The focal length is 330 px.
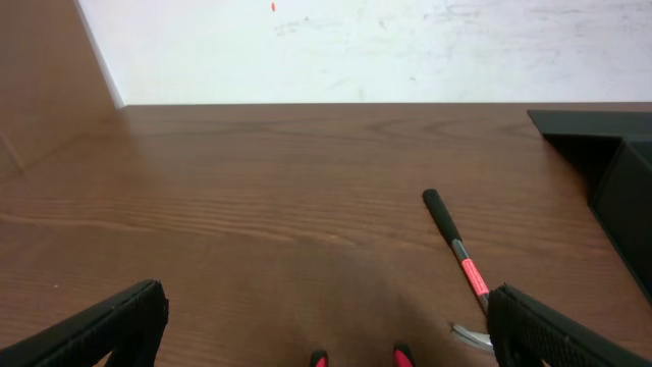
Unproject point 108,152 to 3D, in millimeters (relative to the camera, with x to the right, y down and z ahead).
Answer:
(-355, -51, 530)

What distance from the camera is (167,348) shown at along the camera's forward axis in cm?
25.5

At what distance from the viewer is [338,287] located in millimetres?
289

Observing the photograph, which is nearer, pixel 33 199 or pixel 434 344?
pixel 434 344

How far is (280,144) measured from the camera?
0.503 m

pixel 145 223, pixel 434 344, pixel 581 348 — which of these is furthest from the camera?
pixel 145 223

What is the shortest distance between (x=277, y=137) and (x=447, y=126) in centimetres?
26.2

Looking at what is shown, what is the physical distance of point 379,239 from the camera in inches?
13.05

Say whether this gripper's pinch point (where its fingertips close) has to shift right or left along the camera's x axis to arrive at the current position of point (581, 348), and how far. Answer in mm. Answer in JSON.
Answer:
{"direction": "right", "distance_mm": 49}

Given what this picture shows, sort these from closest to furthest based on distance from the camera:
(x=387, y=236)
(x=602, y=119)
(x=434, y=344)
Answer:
(x=434, y=344) < (x=387, y=236) < (x=602, y=119)

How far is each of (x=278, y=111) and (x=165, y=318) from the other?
1.757 feet

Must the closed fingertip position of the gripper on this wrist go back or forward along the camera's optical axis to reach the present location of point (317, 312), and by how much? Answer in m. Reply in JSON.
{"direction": "forward", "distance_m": 0.176}

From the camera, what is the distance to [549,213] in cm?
34.1

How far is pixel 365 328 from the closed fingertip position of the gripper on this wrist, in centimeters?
18.2

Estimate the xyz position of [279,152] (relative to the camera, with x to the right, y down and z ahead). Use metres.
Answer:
(-0.071, -0.046, 0.484)

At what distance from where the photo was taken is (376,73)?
55.8cm

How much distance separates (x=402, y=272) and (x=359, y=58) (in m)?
0.382

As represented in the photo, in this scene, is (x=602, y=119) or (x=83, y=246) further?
(x=602, y=119)

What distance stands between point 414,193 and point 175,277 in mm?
267

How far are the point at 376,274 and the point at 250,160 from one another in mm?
260

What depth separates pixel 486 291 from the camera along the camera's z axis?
0.263 meters

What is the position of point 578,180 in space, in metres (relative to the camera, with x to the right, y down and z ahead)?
(0.290, -0.004, 0.380)

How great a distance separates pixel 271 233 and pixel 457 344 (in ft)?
0.655

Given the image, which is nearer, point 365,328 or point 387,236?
point 365,328

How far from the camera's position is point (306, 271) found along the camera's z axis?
30.5cm

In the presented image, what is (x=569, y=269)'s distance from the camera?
0.285 meters

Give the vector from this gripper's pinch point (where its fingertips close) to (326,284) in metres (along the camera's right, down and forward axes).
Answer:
(-0.001, 0.055, 0.197)
